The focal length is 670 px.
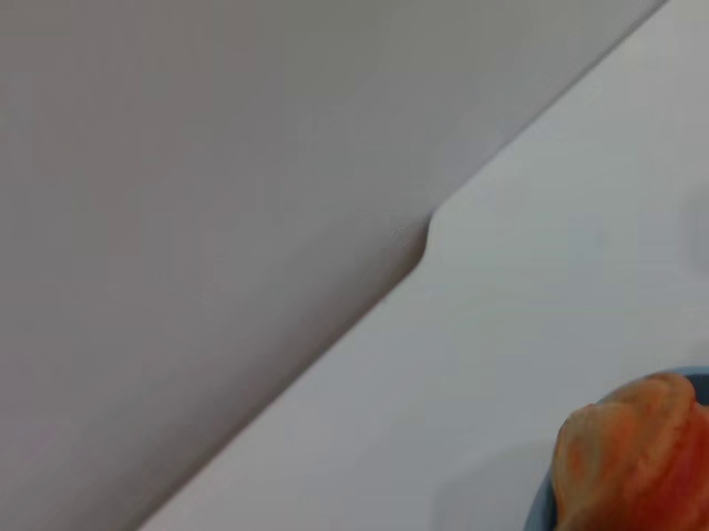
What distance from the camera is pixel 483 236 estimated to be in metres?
0.435

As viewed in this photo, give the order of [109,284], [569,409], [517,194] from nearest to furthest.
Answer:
[109,284] → [569,409] → [517,194]

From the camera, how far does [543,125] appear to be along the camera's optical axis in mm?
502

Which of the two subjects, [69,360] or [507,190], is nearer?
[69,360]

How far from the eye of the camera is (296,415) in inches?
14.33

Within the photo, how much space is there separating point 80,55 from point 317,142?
132mm

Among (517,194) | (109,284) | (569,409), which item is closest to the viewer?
(109,284)

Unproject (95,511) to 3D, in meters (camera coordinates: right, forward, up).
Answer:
(-0.126, 0.341, -0.122)

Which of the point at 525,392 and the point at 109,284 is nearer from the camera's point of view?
the point at 109,284

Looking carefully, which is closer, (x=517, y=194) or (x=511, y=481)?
(x=511, y=481)

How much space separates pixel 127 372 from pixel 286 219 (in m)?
0.107

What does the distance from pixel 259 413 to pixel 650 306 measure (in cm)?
23.1

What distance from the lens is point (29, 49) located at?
0.219 meters

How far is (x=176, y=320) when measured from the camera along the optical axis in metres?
0.323

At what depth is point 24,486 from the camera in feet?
0.987

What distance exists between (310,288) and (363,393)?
0.069m

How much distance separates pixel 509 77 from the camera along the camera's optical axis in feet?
1.486

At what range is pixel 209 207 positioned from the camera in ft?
1.006

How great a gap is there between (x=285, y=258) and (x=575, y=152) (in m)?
0.237

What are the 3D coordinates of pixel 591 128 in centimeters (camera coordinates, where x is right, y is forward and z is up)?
(17.6, 49.2, 10.1)

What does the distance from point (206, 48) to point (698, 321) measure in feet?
0.945

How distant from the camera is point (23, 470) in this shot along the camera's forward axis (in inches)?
11.67

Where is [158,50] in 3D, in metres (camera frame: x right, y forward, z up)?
(-0.070, 0.253, 0.081)
